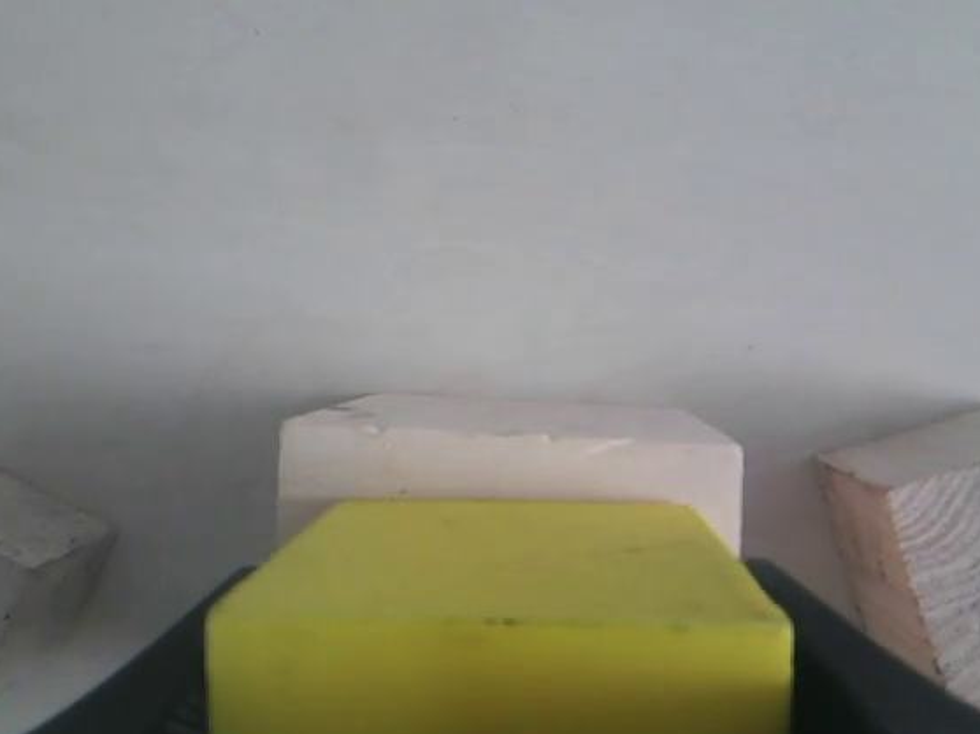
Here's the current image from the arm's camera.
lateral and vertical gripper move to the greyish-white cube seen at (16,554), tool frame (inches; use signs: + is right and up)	(-4.5, -1.4)
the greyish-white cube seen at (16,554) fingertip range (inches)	5.7
